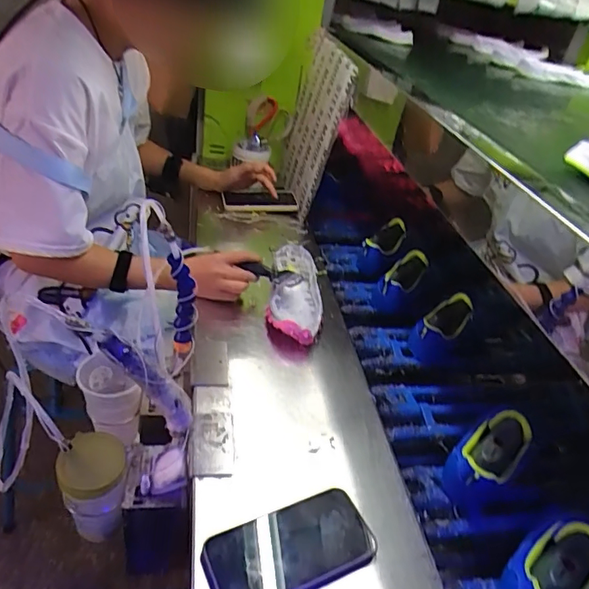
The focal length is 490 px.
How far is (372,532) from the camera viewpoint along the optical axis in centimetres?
51.7

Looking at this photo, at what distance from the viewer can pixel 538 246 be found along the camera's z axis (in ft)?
3.567

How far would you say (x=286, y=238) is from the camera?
1.082m

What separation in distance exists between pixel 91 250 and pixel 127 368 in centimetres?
33.1

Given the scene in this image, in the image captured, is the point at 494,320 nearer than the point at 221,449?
No

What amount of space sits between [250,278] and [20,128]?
1.255ft

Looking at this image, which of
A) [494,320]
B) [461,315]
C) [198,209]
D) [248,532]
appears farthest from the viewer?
[198,209]

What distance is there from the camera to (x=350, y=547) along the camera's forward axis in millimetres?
496

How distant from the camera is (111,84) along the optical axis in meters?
0.790

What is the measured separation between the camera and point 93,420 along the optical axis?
701mm

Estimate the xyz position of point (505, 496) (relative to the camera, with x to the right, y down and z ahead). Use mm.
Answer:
(267, 257, 622)

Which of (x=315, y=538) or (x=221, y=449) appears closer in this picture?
(x=315, y=538)

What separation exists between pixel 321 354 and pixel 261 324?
10.8cm

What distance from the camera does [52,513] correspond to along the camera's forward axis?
4.214ft

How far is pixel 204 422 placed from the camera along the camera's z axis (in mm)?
604

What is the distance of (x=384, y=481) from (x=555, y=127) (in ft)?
3.662

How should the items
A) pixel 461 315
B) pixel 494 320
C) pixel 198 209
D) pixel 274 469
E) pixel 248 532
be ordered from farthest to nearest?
pixel 198 209
pixel 494 320
pixel 461 315
pixel 274 469
pixel 248 532

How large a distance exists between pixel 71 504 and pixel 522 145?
1322 millimetres

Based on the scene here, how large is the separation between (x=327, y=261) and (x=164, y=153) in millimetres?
447

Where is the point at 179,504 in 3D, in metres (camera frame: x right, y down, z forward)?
(-0.134, 0.244, 0.570)

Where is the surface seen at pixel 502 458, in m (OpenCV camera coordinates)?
(0.242, 0.191, 0.571)

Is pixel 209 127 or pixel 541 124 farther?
pixel 209 127

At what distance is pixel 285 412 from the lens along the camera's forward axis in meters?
0.644
